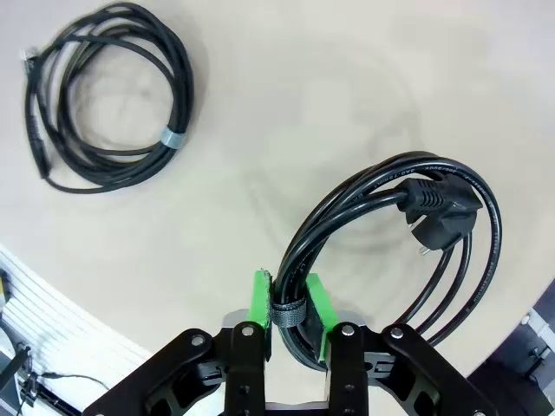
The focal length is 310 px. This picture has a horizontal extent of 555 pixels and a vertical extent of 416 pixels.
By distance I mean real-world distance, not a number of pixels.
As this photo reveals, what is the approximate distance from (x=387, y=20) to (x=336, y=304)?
22.9 centimetres

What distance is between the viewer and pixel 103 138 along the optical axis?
0.219 metres

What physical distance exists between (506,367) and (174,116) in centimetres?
204.7

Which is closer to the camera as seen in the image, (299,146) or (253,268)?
(299,146)

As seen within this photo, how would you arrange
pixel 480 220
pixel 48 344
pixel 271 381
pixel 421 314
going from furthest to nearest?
pixel 48 344 → pixel 271 381 → pixel 421 314 → pixel 480 220

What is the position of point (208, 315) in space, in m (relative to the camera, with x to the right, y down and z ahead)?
(-0.064, 0.087, 0.270)

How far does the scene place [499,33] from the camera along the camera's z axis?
0.175m

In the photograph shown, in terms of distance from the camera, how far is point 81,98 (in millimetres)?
207

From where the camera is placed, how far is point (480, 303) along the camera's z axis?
0.259m

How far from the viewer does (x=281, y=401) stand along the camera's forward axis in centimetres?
30.9

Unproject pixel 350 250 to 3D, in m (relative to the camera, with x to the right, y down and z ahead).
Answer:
(0.056, 0.025, 0.243)

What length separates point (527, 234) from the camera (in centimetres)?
23.3

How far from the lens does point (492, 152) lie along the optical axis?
21.0 centimetres

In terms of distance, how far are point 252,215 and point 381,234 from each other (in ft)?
0.332

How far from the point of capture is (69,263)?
26.1cm

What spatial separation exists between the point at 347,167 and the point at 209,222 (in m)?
0.111

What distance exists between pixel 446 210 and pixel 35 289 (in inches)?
25.25

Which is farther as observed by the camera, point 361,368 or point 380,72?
point 380,72

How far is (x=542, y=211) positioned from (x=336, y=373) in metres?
0.275

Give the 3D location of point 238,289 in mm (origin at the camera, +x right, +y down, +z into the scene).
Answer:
(-34, 60, 259)

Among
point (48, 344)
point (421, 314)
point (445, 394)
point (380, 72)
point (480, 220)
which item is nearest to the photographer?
point (445, 394)

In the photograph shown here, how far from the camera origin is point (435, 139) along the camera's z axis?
0.210m

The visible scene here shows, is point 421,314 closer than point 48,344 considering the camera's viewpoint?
Yes
